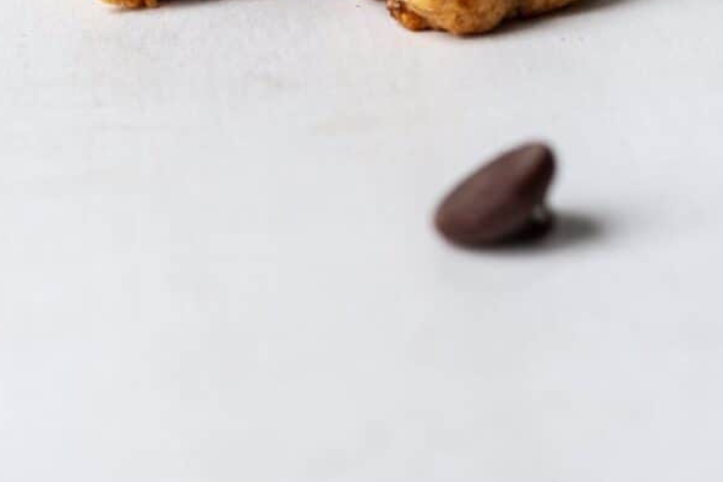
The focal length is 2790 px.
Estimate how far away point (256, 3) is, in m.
0.36
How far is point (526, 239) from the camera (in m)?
0.30
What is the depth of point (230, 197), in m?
0.31
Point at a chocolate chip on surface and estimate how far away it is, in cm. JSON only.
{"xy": [499, 200], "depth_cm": 30.0}
